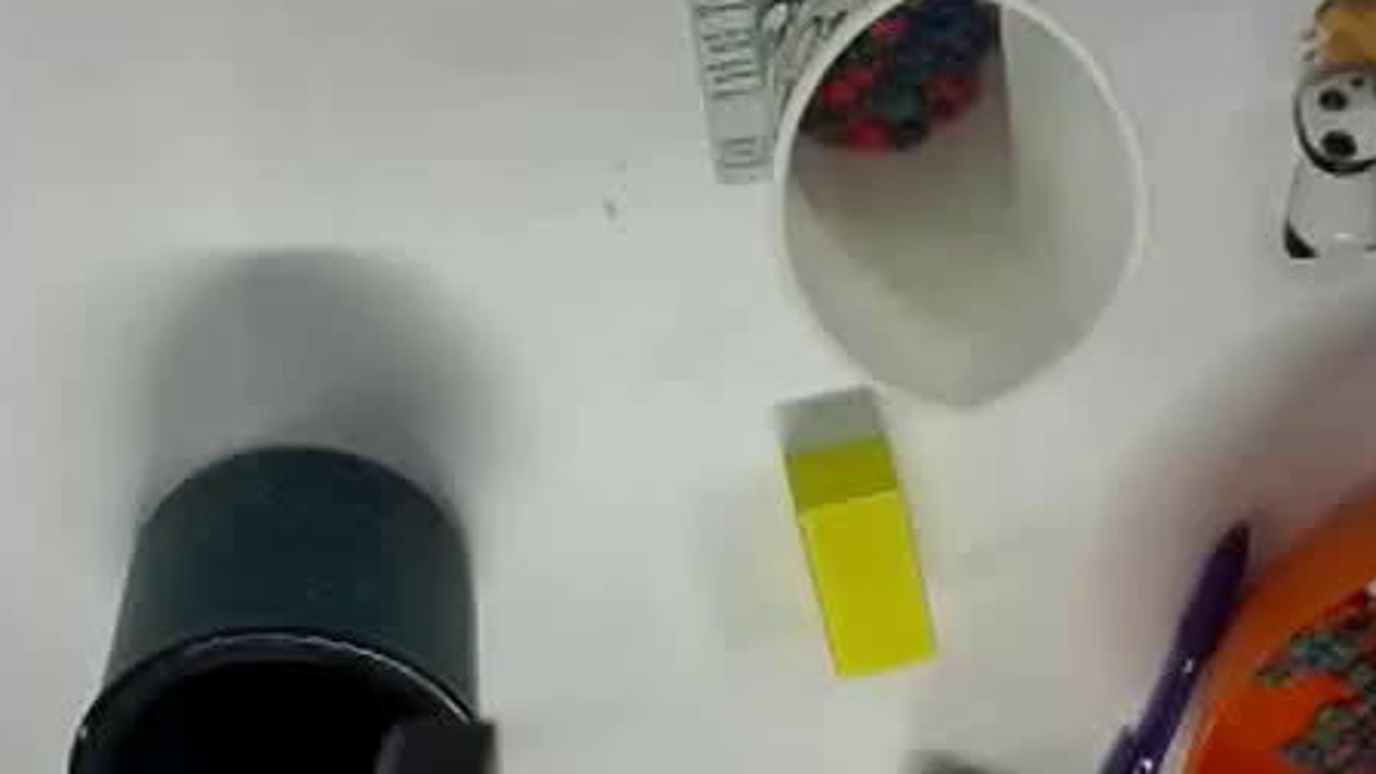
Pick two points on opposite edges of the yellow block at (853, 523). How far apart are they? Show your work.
Real size: about 6.6 cm
Endpoints: (835, 446), (889, 666)
Apparent size = sqrt((889 - 835)^2 + (666 - 446)^2) = 227 px
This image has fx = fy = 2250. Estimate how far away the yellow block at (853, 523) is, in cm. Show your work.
Distance = focal length * real size / apparent size = 2250 * 6.6 / 227 = 65.4 cm
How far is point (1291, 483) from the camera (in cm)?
64.5
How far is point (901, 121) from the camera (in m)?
0.564
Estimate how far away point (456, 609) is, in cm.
57.9
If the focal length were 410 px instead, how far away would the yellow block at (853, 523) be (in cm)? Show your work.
Distance = focal length * real size / apparent size = 410 * 6.6 / 227 = 11.9 cm
